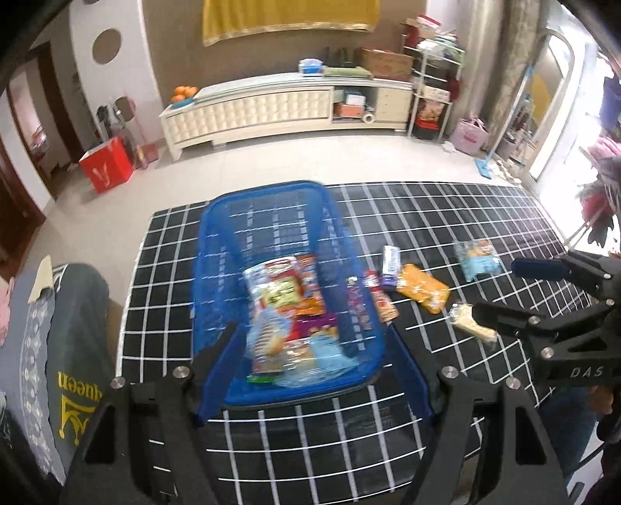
Question: How far is the blue basket at <268, 218> away from the purple gum pack at <390, 264> (m)?
Answer: 0.203 m

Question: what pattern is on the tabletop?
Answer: It has a grid of white lines on black.

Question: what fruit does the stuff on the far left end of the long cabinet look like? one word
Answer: Oranges

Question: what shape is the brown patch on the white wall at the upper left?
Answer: round, like a disc

